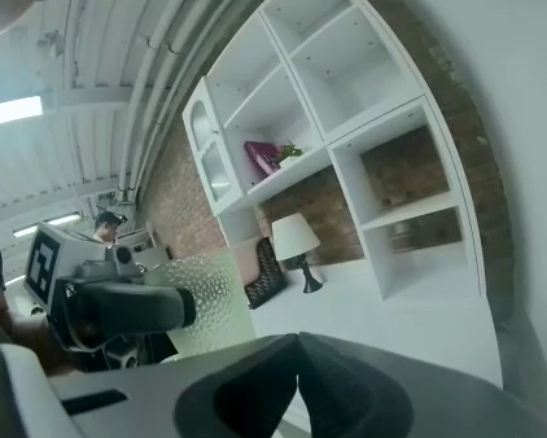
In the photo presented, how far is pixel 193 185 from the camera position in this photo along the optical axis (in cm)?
180.5

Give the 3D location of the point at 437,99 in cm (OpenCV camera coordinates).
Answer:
(56.1, -44.9, 50.4)

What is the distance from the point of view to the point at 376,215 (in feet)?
1.944

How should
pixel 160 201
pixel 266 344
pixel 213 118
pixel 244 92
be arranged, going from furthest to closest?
pixel 160 201 > pixel 244 92 > pixel 213 118 > pixel 266 344

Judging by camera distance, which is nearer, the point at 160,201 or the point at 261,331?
the point at 261,331

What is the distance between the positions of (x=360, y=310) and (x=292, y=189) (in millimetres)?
695

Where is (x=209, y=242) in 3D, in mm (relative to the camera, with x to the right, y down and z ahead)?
(-614, 221, 1838)

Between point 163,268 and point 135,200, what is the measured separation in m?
4.285

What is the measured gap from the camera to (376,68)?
55.8 centimetres

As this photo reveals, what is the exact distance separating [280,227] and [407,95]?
660mm

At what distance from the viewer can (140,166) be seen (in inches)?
93.80

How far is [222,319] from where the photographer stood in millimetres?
128

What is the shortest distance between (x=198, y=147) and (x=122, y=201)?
10.036 ft

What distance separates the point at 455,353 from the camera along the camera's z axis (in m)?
0.215

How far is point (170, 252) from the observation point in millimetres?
2835

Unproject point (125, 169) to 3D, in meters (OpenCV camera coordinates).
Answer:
(-1.915, -0.668, 2.255)

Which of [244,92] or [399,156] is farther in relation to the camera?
[244,92]

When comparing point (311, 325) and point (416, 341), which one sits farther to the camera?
point (311, 325)

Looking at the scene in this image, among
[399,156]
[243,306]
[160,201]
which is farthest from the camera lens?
[160,201]

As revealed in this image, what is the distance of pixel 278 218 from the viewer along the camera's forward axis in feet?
3.779

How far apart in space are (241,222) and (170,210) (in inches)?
68.60

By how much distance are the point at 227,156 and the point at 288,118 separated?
0.330 m

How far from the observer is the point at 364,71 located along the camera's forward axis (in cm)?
59.0
